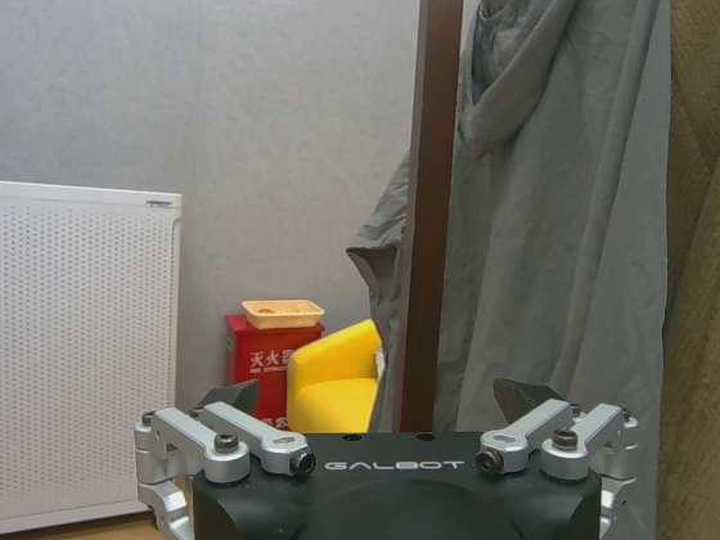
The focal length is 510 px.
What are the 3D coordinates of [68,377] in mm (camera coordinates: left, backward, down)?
(770, -1317, 284)

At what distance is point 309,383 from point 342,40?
3.783ft

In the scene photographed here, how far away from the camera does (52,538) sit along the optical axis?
4.470 feet

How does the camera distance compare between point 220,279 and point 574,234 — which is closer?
point 574,234

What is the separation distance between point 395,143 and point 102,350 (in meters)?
1.17

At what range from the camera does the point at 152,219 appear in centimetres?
135.4

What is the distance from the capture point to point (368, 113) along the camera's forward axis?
5.874ft

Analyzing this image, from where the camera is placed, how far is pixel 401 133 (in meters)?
1.84

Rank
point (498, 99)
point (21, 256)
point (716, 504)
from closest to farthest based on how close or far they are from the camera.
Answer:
point (716, 504) → point (498, 99) → point (21, 256)

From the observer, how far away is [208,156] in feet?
5.26

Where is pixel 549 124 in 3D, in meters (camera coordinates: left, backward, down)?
(-0.186, -0.500, -0.144)

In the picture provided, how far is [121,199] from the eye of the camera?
1.31 metres

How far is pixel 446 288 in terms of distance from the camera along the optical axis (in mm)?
648

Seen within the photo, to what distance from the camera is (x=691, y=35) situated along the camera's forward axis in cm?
40.9

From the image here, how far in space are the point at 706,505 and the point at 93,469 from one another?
1.47 m

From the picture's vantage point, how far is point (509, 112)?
1.715ft

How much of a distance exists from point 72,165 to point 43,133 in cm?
11.1

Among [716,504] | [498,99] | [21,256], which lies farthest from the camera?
[21,256]

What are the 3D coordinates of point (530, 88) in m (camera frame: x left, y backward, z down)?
(-0.169, -0.505, -0.181)

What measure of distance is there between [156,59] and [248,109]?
0.30 meters

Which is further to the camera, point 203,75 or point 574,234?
point 203,75

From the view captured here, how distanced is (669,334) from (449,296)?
27.4cm
